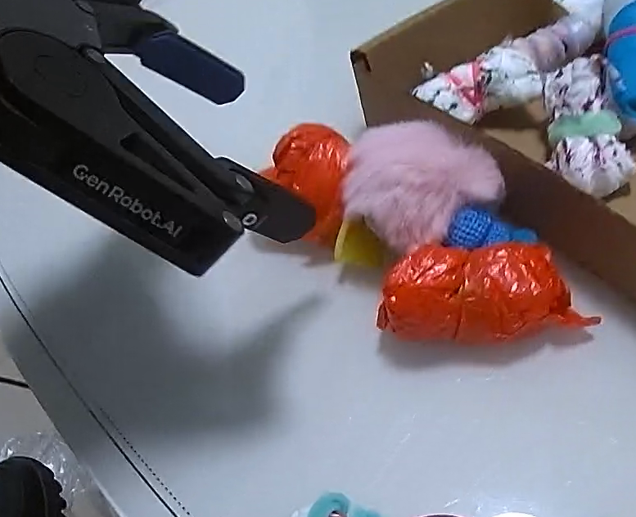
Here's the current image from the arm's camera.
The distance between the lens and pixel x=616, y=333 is 18.7 cm.
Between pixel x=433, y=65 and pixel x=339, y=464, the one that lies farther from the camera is pixel x=433, y=65.
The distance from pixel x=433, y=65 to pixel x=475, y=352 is 15.0 cm.
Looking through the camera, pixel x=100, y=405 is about 22.1 cm away.
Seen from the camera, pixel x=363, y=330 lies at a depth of 21.3 cm.
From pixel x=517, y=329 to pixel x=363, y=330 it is 5.7 cm.
